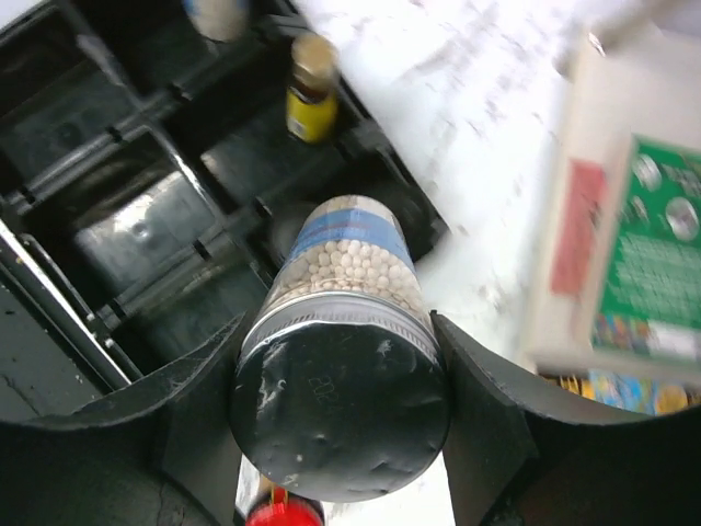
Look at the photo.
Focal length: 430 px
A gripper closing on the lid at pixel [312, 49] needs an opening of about 1.2 inches.
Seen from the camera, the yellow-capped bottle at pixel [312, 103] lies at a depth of 13.7 inches.
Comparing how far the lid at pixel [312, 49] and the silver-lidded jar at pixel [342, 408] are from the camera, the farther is the lid.
